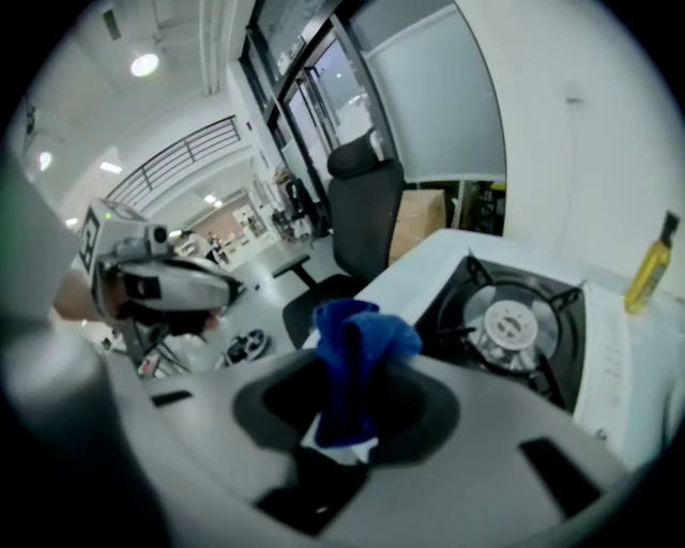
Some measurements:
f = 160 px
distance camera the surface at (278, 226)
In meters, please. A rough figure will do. 3.79 meters
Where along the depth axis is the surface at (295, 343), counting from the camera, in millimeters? 675 millimeters
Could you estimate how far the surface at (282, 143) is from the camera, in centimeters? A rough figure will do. 273 centimeters
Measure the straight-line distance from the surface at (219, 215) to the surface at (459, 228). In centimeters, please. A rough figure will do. 606 centimeters
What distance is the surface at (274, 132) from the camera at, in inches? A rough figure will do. 103 inches
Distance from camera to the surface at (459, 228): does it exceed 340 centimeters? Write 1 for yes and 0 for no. 0
